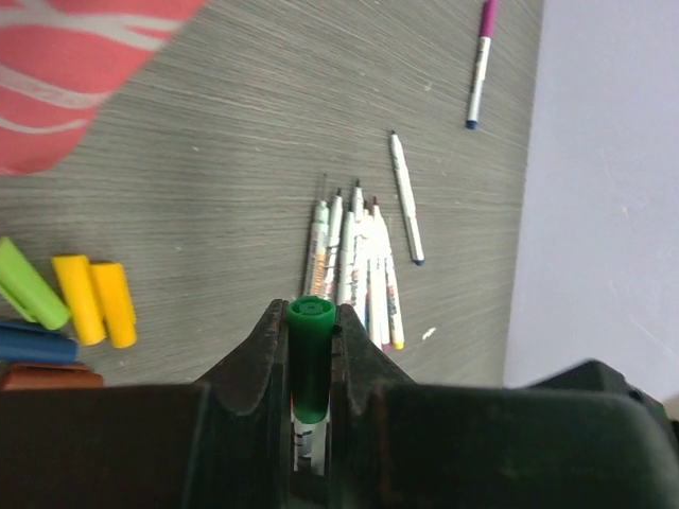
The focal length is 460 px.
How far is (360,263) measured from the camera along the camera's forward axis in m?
0.35

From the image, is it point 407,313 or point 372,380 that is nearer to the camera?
point 372,380

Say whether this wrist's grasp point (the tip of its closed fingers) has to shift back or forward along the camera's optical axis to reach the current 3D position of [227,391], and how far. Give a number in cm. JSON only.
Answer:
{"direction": "back", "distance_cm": 7.4}

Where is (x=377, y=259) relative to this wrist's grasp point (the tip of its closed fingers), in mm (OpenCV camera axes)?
(41, -15, 228)

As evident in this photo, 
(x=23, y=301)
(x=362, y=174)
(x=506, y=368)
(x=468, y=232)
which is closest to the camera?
(x=23, y=301)

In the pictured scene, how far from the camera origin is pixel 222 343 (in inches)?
10.51

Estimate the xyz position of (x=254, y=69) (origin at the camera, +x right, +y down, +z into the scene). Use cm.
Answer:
(-4.9, -10.7, 26.2)

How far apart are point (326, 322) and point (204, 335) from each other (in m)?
0.16

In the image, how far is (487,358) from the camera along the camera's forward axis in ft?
2.13

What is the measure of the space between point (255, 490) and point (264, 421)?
11 millimetres

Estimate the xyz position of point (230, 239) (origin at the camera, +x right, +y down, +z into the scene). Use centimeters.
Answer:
(-6.3, -0.9, 26.3)

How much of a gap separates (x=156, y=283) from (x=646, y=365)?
0.66 meters

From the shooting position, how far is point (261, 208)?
27.9 centimetres

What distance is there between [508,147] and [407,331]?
1.053ft

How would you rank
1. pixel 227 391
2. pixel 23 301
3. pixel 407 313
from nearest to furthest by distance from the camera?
pixel 227 391, pixel 23 301, pixel 407 313

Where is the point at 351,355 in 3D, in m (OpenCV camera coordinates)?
(0.002, 0.021, 0.096)

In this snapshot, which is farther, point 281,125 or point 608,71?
point 608,71

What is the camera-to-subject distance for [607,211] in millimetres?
648

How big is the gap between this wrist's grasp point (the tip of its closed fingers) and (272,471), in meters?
0.07

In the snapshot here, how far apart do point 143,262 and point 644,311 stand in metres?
0.65

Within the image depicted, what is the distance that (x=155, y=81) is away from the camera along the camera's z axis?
0.705 feet

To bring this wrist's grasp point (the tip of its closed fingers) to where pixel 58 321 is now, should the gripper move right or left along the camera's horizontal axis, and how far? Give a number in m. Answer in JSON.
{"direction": "left", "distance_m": 0.106}

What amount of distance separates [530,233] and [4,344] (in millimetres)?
686

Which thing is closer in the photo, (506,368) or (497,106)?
(497,106)

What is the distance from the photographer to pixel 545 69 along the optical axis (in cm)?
68.3

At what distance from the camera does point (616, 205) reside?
2.101 ft

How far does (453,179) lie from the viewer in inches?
19.41
